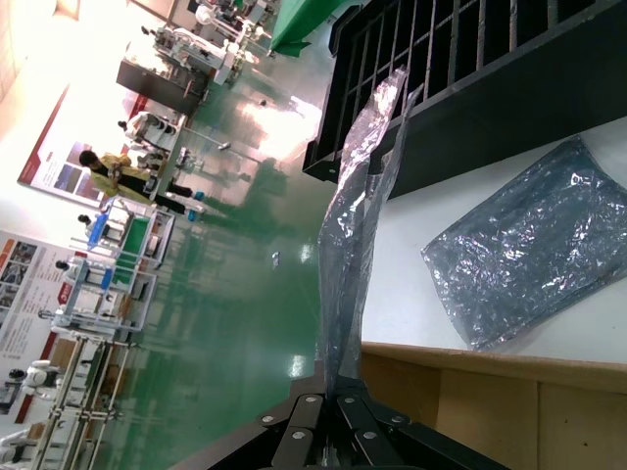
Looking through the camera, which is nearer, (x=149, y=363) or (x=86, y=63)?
(x=149, y=363)

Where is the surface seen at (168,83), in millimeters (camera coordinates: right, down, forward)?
(-2429, -2560, 6539)

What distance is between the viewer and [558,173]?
0.43 m

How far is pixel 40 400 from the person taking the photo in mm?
5820

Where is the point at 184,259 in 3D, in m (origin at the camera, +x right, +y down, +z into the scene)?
(-1.708, 0.363, 5.199)

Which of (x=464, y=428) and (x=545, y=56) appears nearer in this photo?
(x=545, y=56)

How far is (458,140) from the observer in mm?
484

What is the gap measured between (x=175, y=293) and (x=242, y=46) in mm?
4044

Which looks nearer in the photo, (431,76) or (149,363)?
(431,76)

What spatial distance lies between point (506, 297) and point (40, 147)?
7656mm

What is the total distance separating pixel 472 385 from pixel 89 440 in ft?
21.48

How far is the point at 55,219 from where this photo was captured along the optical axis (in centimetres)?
628.3

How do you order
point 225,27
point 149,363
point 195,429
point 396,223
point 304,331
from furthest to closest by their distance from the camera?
point 225,27
point 149,363
point 195,429
point 304,331
point 396,223

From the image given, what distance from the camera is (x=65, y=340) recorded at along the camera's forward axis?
18.574 ft

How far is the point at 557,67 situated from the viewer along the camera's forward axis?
351 mm

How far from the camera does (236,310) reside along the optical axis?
3.18 meters

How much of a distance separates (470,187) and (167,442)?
3.88m

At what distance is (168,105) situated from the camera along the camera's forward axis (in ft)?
22.58

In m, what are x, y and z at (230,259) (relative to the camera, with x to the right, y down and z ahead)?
(-0.772, 0.258, 3.710)

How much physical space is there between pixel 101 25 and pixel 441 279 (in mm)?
8110

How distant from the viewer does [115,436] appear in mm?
5176

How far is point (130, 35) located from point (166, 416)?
6.30 metres

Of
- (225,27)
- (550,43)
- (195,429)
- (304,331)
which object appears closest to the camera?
(550,43)
